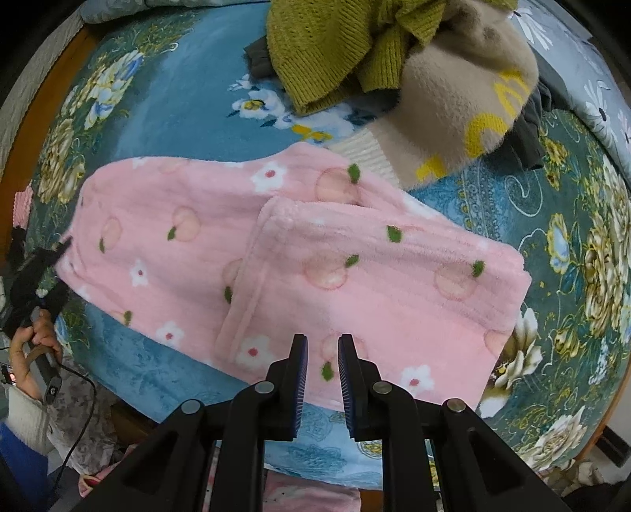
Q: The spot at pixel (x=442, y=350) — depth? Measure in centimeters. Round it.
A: Depth: 20cm.
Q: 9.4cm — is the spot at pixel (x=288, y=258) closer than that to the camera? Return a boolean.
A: False
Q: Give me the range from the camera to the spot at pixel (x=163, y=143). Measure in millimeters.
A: About 263mm.
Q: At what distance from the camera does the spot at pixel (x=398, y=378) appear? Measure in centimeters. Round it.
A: Looks like 20cm.
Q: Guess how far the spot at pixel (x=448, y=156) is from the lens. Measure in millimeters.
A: It's about 189mm away.
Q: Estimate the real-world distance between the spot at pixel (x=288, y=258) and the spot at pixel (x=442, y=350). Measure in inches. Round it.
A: That's roughly 6in.
